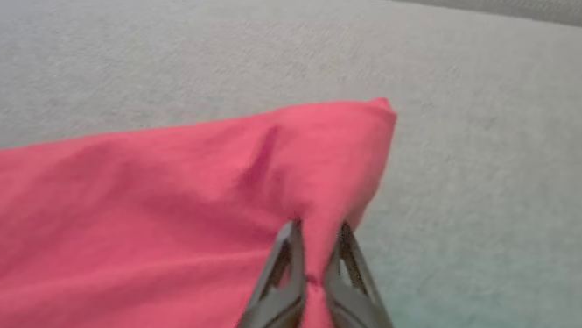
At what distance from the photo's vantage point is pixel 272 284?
0.083 meters

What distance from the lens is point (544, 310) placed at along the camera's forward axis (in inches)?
5.28

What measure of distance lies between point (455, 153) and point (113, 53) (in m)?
0.204

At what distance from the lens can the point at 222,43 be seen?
273 mm

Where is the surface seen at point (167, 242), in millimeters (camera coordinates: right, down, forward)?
(-33, 21, 116)

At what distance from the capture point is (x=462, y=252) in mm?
151

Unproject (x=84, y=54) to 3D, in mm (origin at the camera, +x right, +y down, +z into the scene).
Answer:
(-124, -65, 268)

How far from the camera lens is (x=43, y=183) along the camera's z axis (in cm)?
12.2

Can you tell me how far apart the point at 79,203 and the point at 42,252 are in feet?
0.054

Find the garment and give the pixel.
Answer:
(10, 301)

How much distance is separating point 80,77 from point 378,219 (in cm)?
18.5

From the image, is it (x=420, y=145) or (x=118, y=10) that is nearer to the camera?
(x=420, y=145)

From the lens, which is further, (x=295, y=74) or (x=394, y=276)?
(x=295, y=74)

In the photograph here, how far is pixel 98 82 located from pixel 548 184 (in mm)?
228

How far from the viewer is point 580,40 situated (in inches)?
11.17

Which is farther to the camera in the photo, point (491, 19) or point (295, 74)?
point (491, 19)

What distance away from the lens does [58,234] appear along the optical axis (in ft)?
0.387

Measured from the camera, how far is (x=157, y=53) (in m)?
0.266
